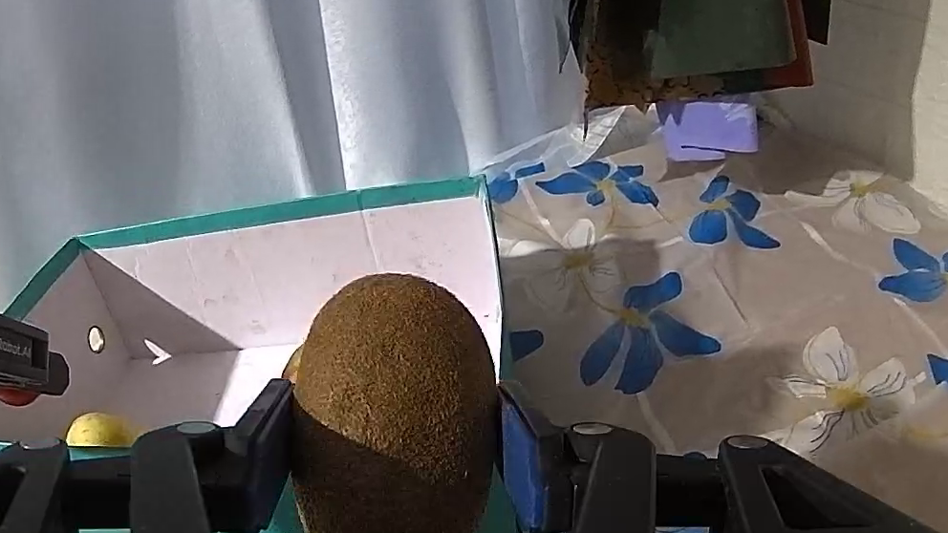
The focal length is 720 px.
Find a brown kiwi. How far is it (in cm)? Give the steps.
Location: (394, 425)
Edges: (292, 424), (494, 424)
Apparent size = 494 − 292 = 202 px
True size ≈ 3.4 cm
Distance from the camera = focal length × true size / apparent size = 720 × 3.4 / 202 = 12.1 cm
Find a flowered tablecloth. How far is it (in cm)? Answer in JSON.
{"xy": [717, 310], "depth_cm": 42.5}
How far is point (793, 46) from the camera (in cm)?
35.0
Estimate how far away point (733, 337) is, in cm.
40.1
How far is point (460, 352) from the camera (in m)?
0.12
